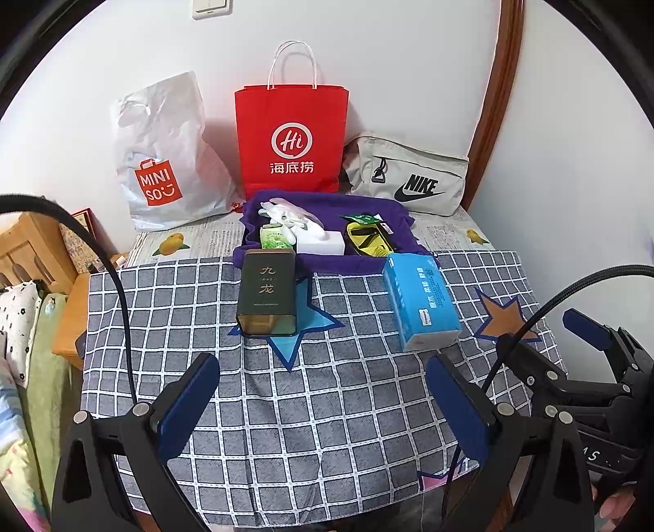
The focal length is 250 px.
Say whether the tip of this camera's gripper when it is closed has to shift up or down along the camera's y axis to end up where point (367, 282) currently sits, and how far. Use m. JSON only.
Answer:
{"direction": "up", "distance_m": 0.037}

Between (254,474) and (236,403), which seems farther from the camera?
(236,403)

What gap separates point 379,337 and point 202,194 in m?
0.43

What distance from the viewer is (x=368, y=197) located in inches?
22.03

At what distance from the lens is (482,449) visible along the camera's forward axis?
5.5 cm

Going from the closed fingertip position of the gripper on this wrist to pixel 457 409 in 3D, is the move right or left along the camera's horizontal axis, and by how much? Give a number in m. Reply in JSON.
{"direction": "right", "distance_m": 0.052}

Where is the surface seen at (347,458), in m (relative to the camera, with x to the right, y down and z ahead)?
(0.031, 0.214, 0.254)

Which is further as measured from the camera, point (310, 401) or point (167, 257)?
point (167, 257)

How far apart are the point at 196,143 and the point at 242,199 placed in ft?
0.69

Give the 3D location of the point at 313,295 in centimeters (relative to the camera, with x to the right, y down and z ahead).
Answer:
(-1.5, 1.9, 41.0)

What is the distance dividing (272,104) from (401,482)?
0.65 meters

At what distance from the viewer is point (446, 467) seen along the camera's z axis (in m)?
0.24

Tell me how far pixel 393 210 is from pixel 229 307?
413 millimetres

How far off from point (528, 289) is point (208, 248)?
746 millimetres

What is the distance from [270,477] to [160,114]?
559 millimetres

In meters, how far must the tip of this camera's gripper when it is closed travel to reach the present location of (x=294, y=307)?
0.20

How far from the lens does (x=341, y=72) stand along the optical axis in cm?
44.9

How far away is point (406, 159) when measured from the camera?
526mm

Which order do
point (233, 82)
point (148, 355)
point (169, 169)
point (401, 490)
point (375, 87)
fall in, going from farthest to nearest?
point (375, 87) > point (233, 82) > point (169, 169) > point (148, 355) > point (401, 490)

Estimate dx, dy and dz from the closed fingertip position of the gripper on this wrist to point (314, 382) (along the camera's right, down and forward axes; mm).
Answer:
(-11, 95, 183)

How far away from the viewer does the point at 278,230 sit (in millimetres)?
459

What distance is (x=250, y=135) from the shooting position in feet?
1.44

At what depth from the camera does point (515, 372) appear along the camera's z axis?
0.10m

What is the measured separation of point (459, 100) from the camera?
52.0 cm

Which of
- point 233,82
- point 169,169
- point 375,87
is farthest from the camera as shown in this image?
point 375,87

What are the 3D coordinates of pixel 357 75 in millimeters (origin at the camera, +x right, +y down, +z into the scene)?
(86, -516, 460)
